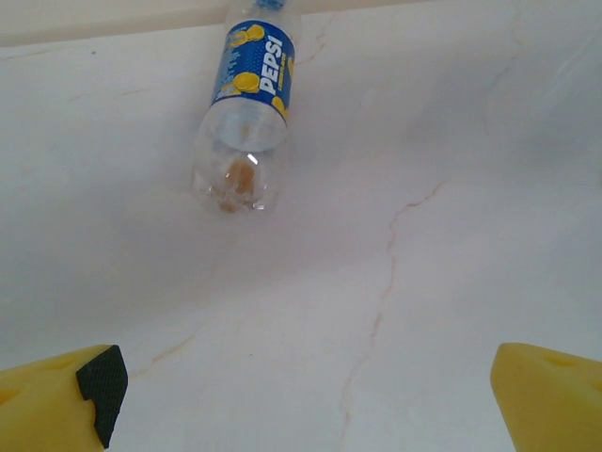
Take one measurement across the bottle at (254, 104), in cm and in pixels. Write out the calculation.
True span ≈ 5.1 cm
Edge pixels: (213, 100), (288, 109)
Span in pixels = √((288 − 213)² + (109 − 100)²) = 76 px
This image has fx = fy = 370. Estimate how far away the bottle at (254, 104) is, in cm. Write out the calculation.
Depth = focal length × true span / span in pixels = 370 × 5.1 / 76 = 24.8 cm
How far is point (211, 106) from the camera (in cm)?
25.0
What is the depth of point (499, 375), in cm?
9.0
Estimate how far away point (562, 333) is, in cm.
26.1
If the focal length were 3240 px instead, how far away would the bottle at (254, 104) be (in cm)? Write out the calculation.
Depth = focal length × true span / span in pixels = 3240 × 5.1 / 76 = 217.4 cm
